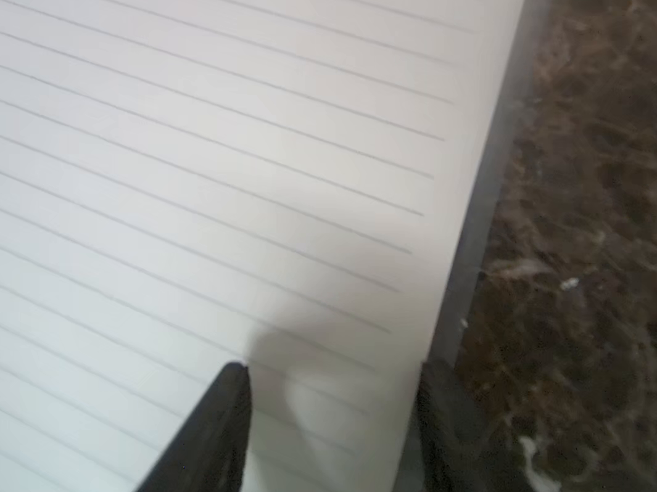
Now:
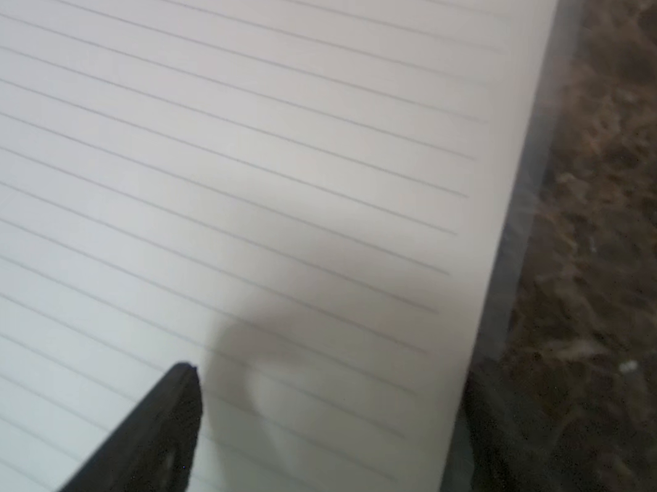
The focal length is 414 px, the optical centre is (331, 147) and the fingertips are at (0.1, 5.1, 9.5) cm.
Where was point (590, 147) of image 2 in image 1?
[540, 75]
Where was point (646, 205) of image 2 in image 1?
[592, 130]
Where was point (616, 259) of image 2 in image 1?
[561, 182]
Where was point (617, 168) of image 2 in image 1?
[566, 95]
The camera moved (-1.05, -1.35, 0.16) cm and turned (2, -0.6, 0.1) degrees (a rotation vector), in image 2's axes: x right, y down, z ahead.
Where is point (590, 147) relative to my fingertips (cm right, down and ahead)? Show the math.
Match in image 1: (540, 75)
Lens distortion: small
Without the rotation = (540, 75) rotated by (-2, 0.6, -0.1) degrees = (544, 89)
Disparity in y = 89 - 147 = -58 px
Pixels from centre = 89 - 147 = -58 px
Depth = (focal length · move down - pixels from centre · move ahead) / disparity = (414 · (-1.35) - (-58) · 0.16) / (-58) = (-558.9 - (-9.28)) / (-58) = -549.62 / (-58) = 9.5 cm
Right of the camera = (x - centre x) · depth / focal length = (590 - 331) · 9.5 / 414 = 5.9 cm
Down from the camera = (y - centre y) · depth / focal length = (147 - 147) · 9.5 / 414 = 0.0 cm
From the fingertips = (right, down, depth) - fingertips = (5.9, 0.0, 9.5) - (0.1, 5.1, 9.5) = (5.8, -5.1, 0.0) cm
Between the fingers? no
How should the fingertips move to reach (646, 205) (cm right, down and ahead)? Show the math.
Match in image 1: (592, 130)
Lens distortion: small
Without the rotation = (592, 130) rotated by (-2, 0.6, -0.1) degrees = (598, 144)
Disparity in y = 144 - 205 = -61 px
Pixels from centre = 144 - 147 = -3 px
Depth = (focal length · move down - pixels from centre · move ahead) / disparity = (414 · (-1.35) - (-3) · 0.16) / (-61) = (-558.9 - (-0.48)) / (-61) = -558.42 / (-61) = 9.2 cm
Right of the camera = (x - centre x) · depth / focal length = (646 - 331) · 9.2 / 414 = 7.0 cm
Down from the camera = (y - centre y) · depth / focal length = (205 - 147) · 9.2 / 414 = 1.3 cm
From the fingertips = (right, down, depth) - fingertips = (7.0, 1.3, 9.2) - (0.1, 5.1, 9.5) = (6.9, -3.8, -0.3) cm
Between the fingers? no
